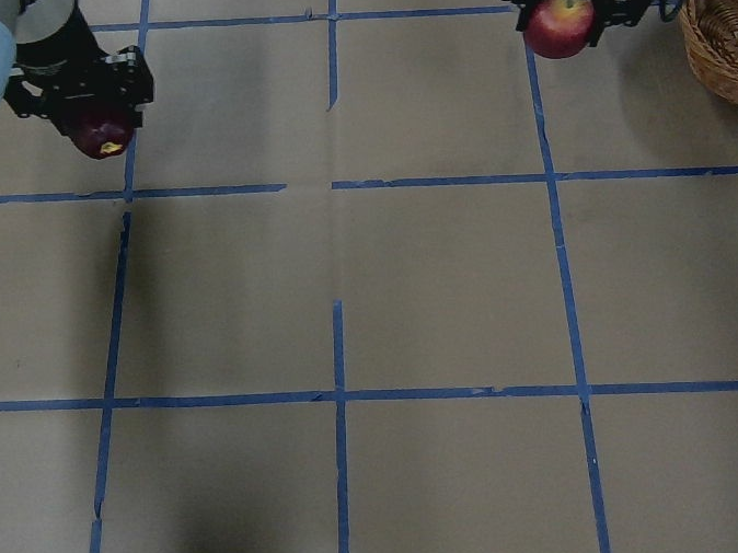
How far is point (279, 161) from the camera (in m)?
0.904
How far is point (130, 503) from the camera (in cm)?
75.3
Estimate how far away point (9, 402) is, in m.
0.801
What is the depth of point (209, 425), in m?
0.780
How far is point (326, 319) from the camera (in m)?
0.823
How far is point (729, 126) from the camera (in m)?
0.889
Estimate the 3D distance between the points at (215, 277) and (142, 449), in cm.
19.1
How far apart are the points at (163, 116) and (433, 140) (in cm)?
32.8
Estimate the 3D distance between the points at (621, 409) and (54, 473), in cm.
57.3
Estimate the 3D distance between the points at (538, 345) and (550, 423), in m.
0.078
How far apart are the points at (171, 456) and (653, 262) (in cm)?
54.7
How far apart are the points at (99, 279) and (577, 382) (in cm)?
52.2
